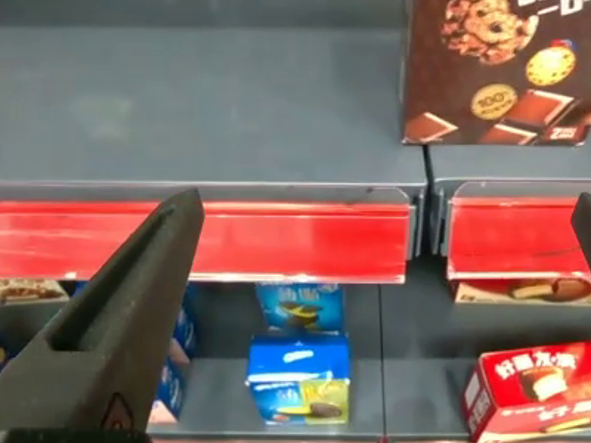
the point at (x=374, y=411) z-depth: 56 cm
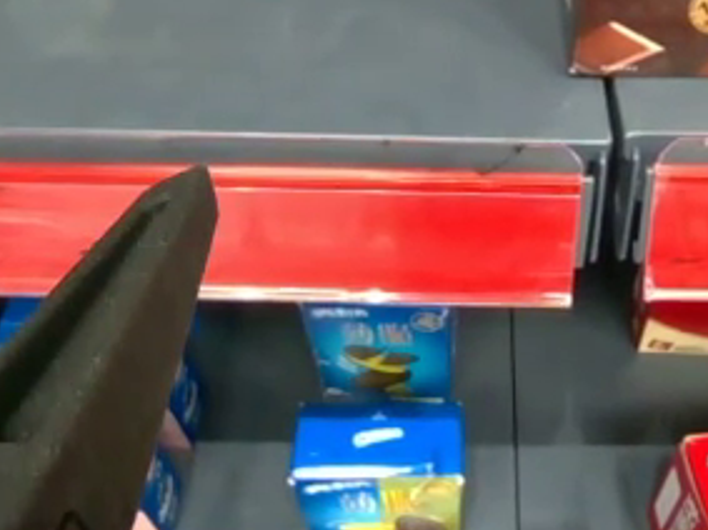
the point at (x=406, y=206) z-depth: 23 cm
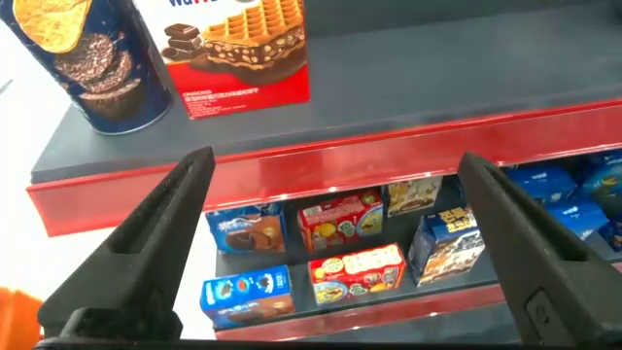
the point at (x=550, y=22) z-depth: 30 cm
